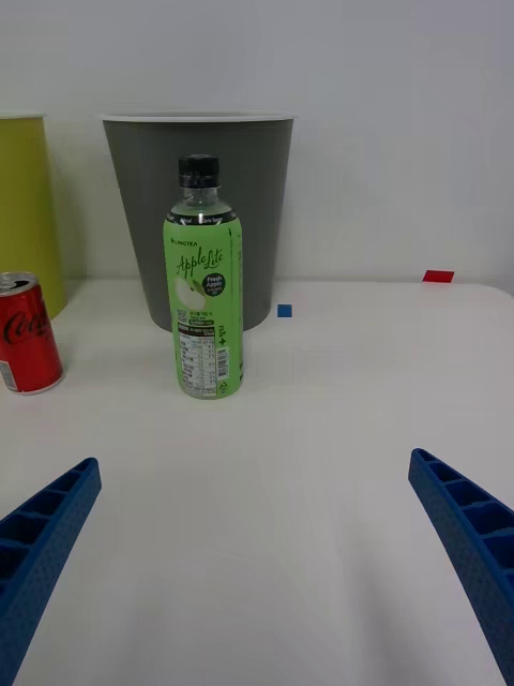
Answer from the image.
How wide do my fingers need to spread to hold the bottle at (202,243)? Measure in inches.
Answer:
It's about 2.3 in across.
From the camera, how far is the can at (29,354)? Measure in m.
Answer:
It's roughly 0.375 m from the lens.
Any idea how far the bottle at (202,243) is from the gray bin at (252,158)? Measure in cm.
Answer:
That's roughly 13.2 cm.
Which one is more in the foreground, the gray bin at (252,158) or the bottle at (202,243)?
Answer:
I'd say the bottle.
